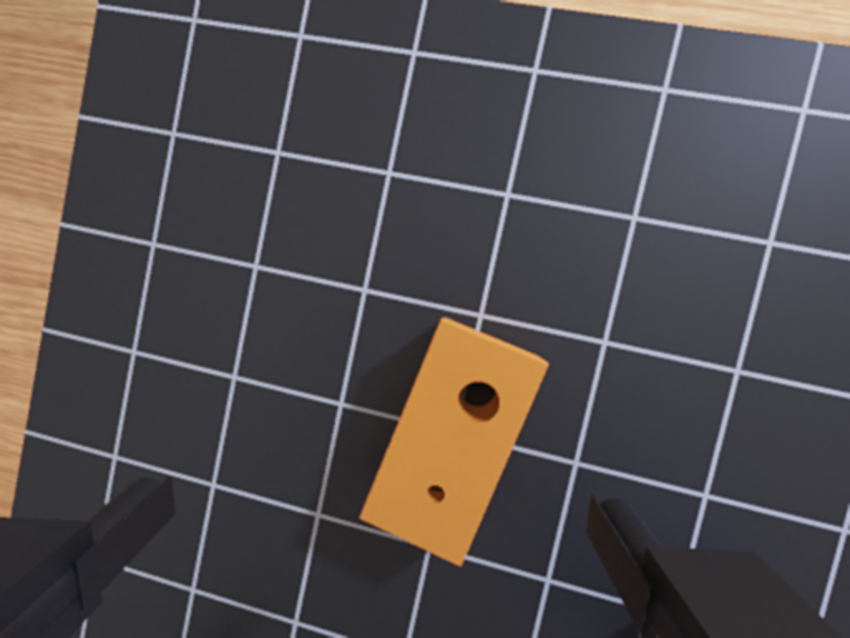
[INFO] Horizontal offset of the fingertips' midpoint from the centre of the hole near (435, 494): 3.0 centimetres
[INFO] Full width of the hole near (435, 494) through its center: 0.8 centimetres
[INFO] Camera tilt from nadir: 7 degrees
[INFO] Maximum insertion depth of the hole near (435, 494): 1.0 centimetres
